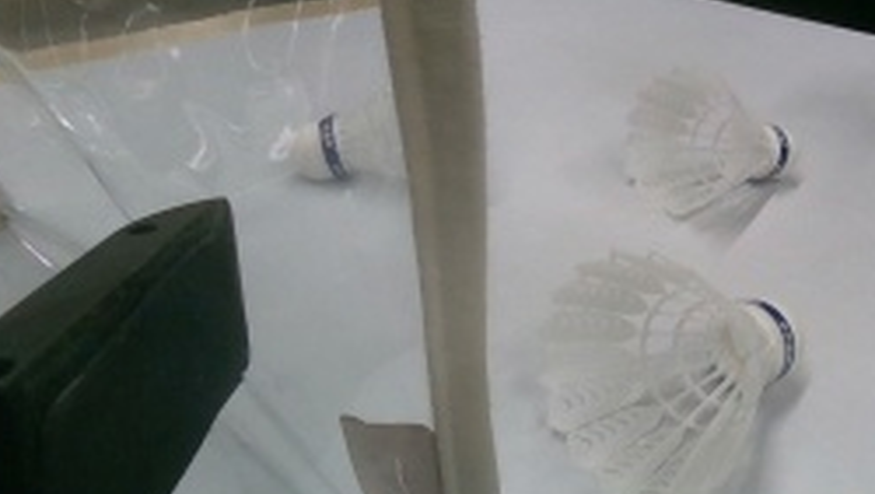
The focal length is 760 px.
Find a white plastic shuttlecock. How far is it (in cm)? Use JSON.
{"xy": [666, 352], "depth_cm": 23.9}
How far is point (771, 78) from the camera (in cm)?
50.1
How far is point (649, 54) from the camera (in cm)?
52.6
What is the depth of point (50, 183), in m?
0.31
